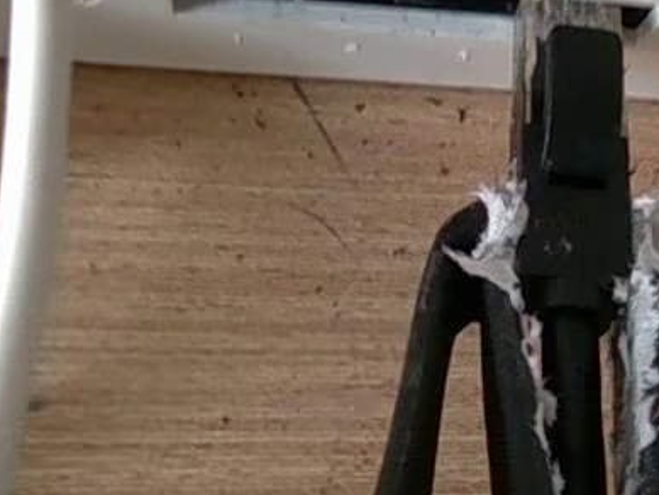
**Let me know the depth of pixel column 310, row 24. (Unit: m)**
Looks like 0.126 m.

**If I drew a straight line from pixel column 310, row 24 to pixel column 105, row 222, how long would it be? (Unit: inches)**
Roughly 1.3 in in a straight line.

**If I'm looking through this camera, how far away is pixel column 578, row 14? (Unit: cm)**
Looks like 12.1 cm.

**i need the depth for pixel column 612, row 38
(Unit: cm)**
11.6 cm.

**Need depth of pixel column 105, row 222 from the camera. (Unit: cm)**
Approximately 13.4 cm.

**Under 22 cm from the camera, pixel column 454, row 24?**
Yes.

